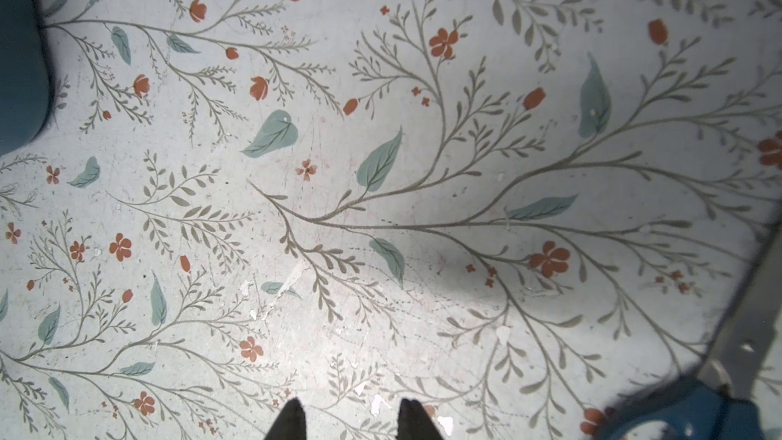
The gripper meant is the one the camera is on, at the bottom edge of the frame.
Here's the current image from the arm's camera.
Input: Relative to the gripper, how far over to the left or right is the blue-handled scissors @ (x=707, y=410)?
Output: right by 14.3 centimeters
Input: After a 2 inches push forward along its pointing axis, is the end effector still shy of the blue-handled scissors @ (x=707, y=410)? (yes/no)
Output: no
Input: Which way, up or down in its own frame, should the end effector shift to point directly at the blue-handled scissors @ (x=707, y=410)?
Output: down
